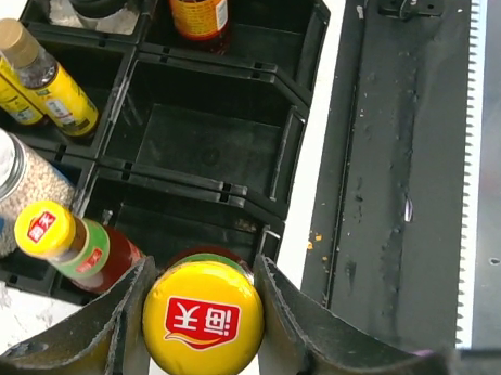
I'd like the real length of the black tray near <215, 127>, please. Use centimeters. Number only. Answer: 17.6
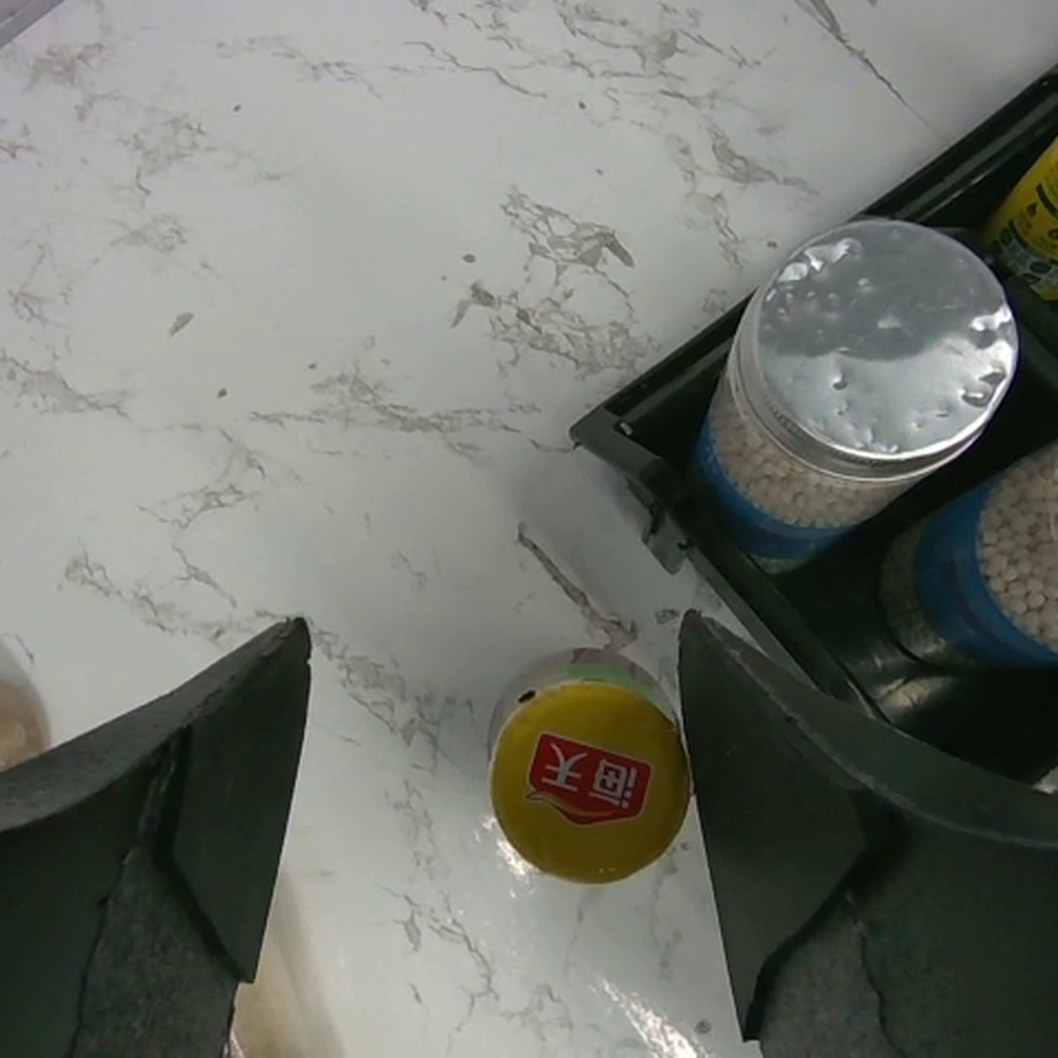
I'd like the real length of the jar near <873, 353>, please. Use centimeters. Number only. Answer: 9.3
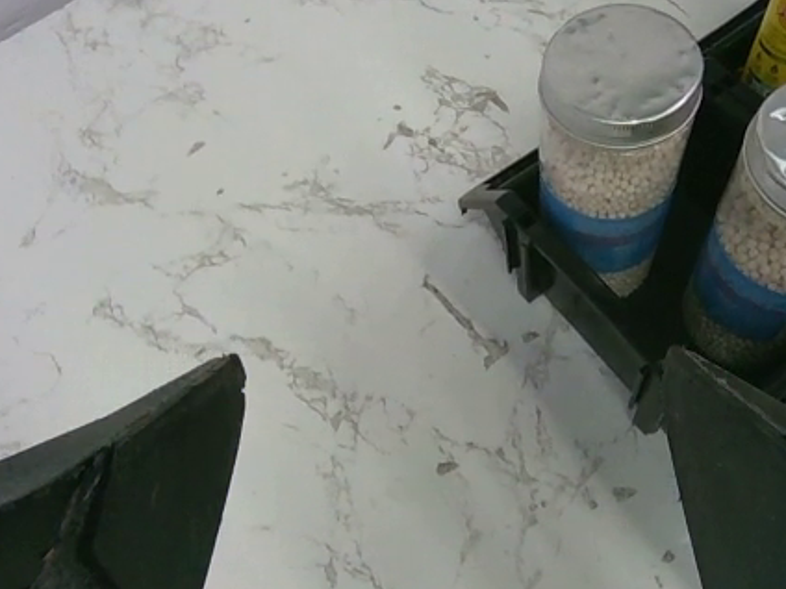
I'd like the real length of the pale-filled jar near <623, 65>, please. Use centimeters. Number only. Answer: 10.4
